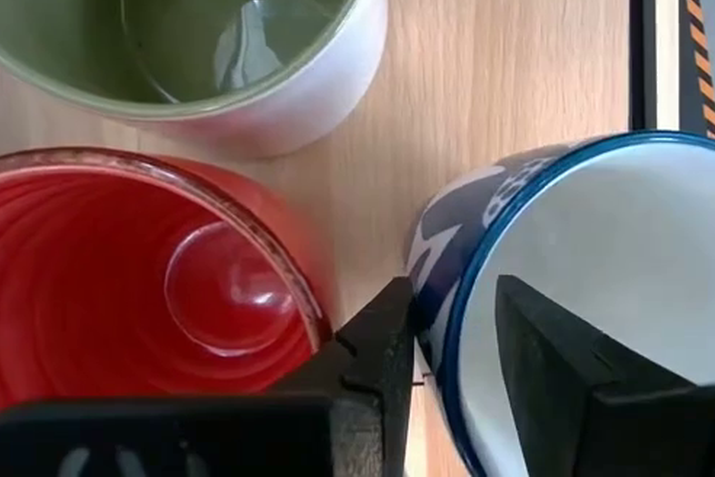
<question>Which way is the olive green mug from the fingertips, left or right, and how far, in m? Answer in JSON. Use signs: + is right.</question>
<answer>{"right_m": -0.093}</answer>
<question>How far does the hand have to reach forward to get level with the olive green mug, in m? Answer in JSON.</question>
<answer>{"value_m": 0.109}</answer>
